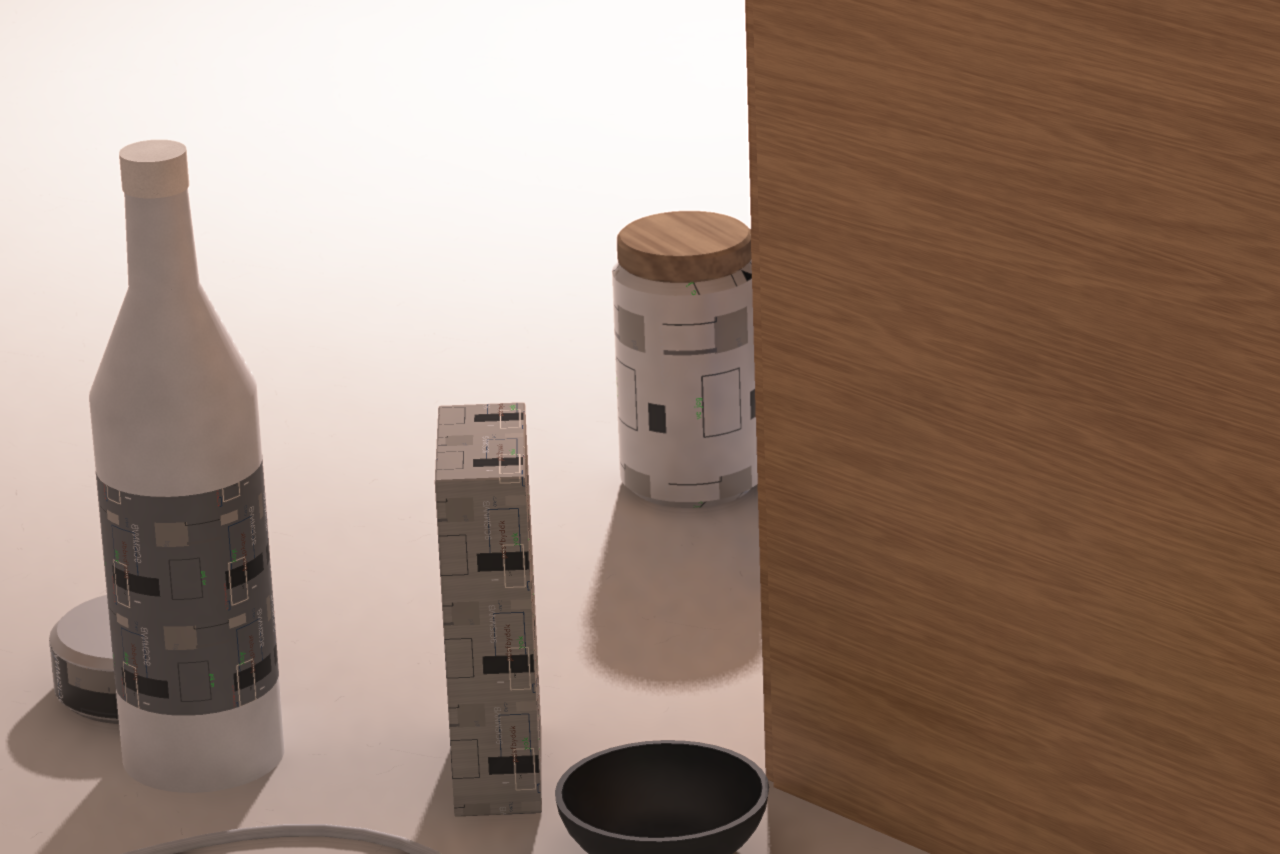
What's the spatial distance between the box seen at [488, 608] and the jar seen at [685, 358] in feet? Number only. 1.1
What's the camera depth reading for the jar seen at [685, 358] in feet? Number only. 7.3
What's the range from the camera to the bottle seen at [182, 509] in feet? Number only. 6.4
Can you tell if point [1273, 728] is more than 3 ft away from the camera? Yep.
